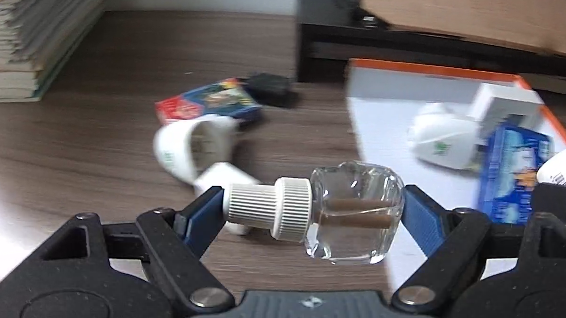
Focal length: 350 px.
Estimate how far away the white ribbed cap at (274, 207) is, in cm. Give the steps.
Real span ≈ 3.4 cm
Opposite edges: (223, 205), (311, 210)
Span in the image = √((311 - 223)² + (210 - 205)²) = 88 px
Depth = focal length · real span / span in the image = 350 · 3.4 / 88 = 13.5 cm
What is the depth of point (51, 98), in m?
0.34
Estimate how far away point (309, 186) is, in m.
0.14
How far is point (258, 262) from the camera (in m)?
0.23
